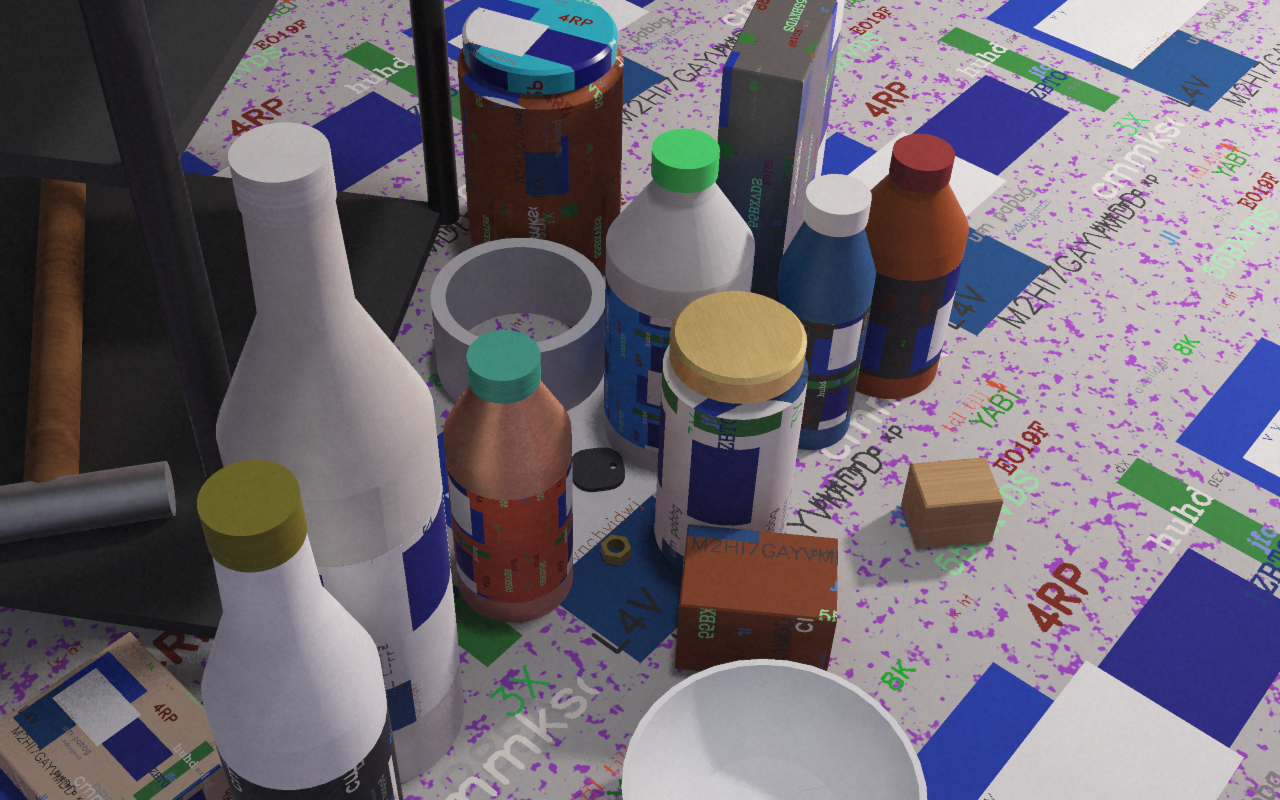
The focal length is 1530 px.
Operator: Estimate the distance from the camera to the bottle near (287, 654).
Robot: 48.3 cm.
Operator: How far apart, point to point, are the hammer near (58, 401) and the box near (776, 121)?
Robot: 37.6 cm.
Operator: Find the distance between the box near (776, 121) and the camera.
Robot: 72.9 cm.
Operator: How far from the camera would you say the spot at (789, 17) is?
Robot: 74.9 cm.
Operator: I'm trying to tell which is farther from the camera, the spot at (569, 316) or the spot at (650, 380).
Robot: The spot at (569, 316).
Operator: Compute the depth of the hammer near (58, 401) in camera coordinates.
Robot: 75.1 cm.
Operator: The spot at (3, 337) nearer to the lens than the spot at (915, 81)? True or false?
Robot: True.
Operator: Straight-line distance, the spot at (789, 17) to the spot at (915, 81)?
Robot: 30.1 cm.
